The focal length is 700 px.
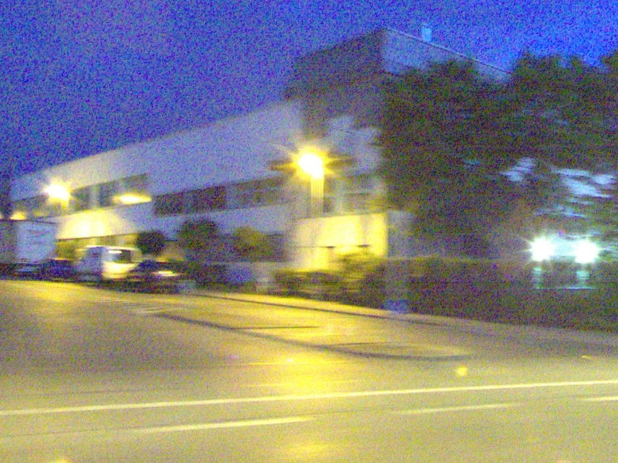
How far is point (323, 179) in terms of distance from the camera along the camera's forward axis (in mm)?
37033

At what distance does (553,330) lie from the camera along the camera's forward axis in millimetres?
21256

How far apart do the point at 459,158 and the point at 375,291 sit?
8.19 metres

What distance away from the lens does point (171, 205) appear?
5065 cm

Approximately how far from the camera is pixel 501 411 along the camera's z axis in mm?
8241

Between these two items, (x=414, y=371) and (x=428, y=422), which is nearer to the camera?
(x=428, y=422)

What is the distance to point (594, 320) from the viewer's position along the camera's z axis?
21.1m

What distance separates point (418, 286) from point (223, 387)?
1806 centimetres

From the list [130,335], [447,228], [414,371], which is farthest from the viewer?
[447,228]

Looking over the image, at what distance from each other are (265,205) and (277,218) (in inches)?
55.4

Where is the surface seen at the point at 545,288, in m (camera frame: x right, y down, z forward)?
(7.90, 1.81, 22.54)

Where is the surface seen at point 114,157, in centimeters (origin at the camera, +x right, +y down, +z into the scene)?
(-1483, -536, 5865)

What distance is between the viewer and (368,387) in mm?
10088

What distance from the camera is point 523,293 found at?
23191 millimetres

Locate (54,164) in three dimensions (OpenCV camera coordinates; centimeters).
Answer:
(-2252, -561, 6896)

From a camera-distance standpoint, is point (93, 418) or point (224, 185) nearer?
point (93, 418)

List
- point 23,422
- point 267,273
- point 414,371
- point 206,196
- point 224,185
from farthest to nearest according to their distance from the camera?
point 206,196
point 224,185
point 267,273
point 414,371
point 23,422

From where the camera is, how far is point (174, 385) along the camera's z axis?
10.1 metres

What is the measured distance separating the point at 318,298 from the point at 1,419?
985 inches

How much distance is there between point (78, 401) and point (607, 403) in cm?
673

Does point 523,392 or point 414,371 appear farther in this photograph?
point 414,371

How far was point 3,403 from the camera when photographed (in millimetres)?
8658

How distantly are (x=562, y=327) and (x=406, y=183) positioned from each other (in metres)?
13.9
